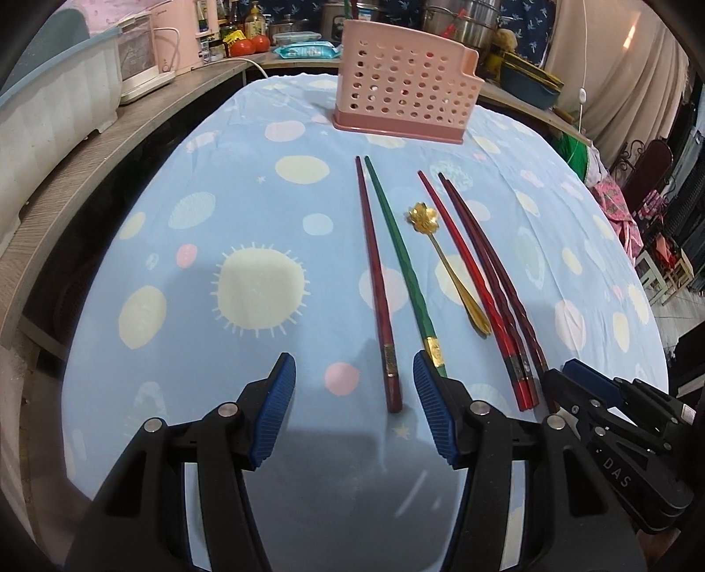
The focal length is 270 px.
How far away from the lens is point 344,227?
20.7cm

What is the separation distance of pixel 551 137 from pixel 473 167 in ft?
2.733

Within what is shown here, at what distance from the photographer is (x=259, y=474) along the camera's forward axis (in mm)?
110

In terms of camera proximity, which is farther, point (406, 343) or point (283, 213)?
point (283, 213)

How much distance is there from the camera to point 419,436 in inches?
5.16

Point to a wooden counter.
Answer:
(88, 167)

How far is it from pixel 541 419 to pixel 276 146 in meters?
0.350

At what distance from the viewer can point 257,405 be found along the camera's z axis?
80 millimetres

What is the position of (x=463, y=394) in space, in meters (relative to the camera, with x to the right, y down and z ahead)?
(0.039, 0.039, 0.085)

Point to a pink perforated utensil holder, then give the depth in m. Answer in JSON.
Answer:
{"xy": [403, 97], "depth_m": 0.265}

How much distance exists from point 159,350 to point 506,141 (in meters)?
0.549

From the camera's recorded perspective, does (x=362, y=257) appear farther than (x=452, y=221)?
No

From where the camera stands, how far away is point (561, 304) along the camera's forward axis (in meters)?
0.192

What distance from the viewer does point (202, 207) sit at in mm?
206

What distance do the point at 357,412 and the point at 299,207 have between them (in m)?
0.162

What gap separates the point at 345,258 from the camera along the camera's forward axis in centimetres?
19.2

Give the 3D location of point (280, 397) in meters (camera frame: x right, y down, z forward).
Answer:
(-0.029, 0.044, 0.099)

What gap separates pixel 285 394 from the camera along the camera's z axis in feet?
0.348

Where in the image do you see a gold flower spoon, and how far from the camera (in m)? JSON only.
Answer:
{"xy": [445, 260], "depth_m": 0.201}

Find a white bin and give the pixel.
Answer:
(48, 115)

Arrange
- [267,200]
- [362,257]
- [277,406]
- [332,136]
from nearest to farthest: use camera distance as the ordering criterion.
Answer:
[277,406]
[362,257]
[267,200]
[332,136]
